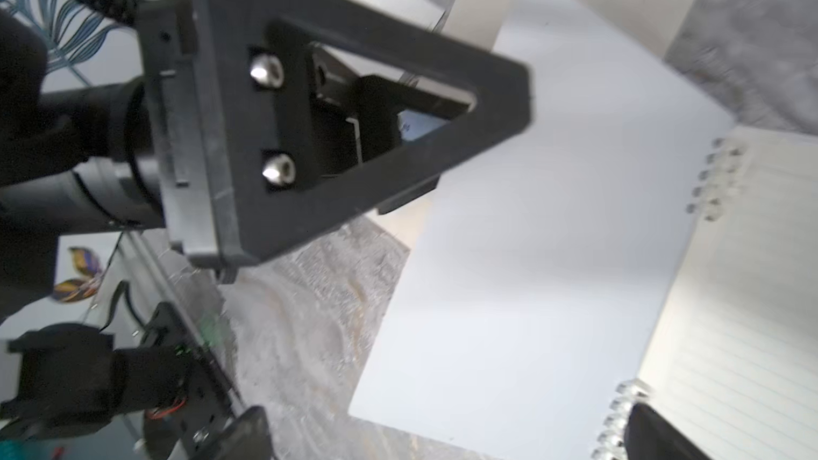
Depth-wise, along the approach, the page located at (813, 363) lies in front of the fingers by 0.07 m.
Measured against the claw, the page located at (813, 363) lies right.
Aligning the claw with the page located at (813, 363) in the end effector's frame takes 0.18 m right and 0.05 m down.
